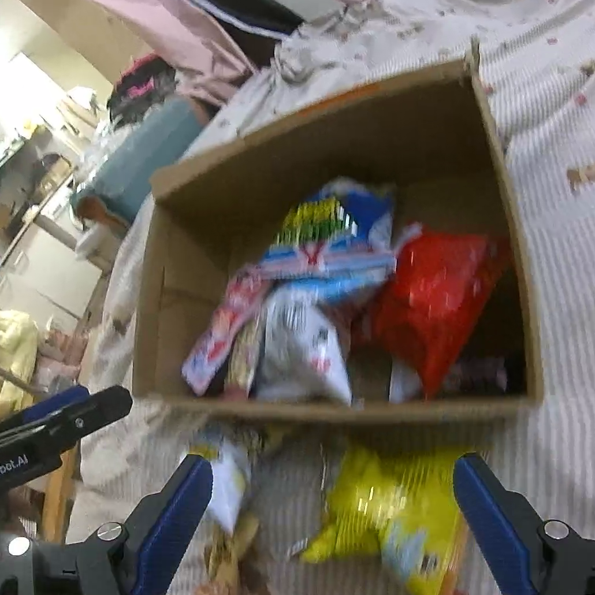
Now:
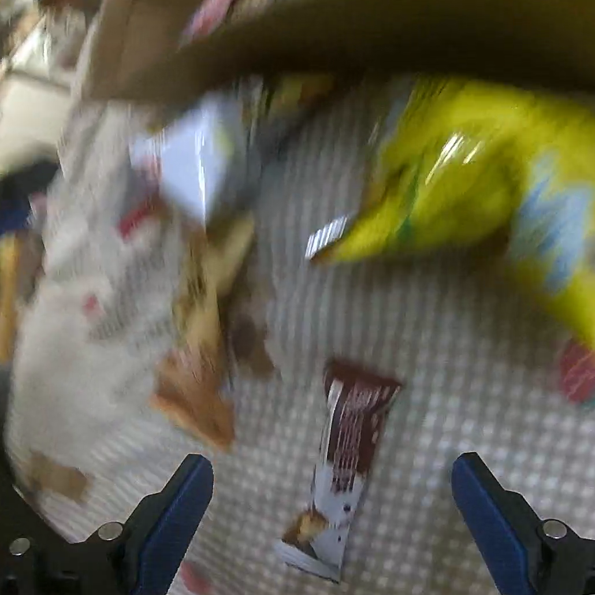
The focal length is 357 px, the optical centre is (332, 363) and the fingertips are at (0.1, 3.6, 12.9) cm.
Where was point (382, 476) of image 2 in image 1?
out of view
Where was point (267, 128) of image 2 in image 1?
[263, 453]
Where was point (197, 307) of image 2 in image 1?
[224, 563]
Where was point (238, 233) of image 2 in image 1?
[250, 527]
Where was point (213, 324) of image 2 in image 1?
[235, 574]
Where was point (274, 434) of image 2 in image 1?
out of view
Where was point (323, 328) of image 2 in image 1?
[301, 581]
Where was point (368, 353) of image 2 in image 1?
out of view
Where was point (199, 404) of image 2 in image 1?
out of view
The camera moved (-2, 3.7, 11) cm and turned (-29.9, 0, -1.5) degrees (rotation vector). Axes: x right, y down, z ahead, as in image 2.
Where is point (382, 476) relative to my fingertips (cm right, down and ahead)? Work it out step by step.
In image 1: out of view, so can't triangulate
Estimated depth ~ 12.7 cm
Right of the camera ~ 1.9 cm
Down from the camera ~ 4.2 cm
From the fingertips = (right, down, depth) - fingertips = (1.9, 4.2, 12.7) - (0.1, 3.6, 12.9) = (1.8, 0.6, -0.2) cm
If I closed now, would that point be between the fingertips? yes
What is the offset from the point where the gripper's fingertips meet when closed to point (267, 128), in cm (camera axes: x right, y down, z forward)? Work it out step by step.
In image 1: (263, 453)
Lens distortion: too large to triangulate
Estimated depth ~ 12.4 cm
Right of the camera ~ -2.7 cm
Down from the camera ~ -9.8 cm
From the fingertips = (right, down, depth) - fingertips = (-2.7, -9.8, 12.4) - (0.1, 3.6, 12.9) = (-2.8, -13.4, -0.5) cm
If I closed now, would that point be between the fingertips? no
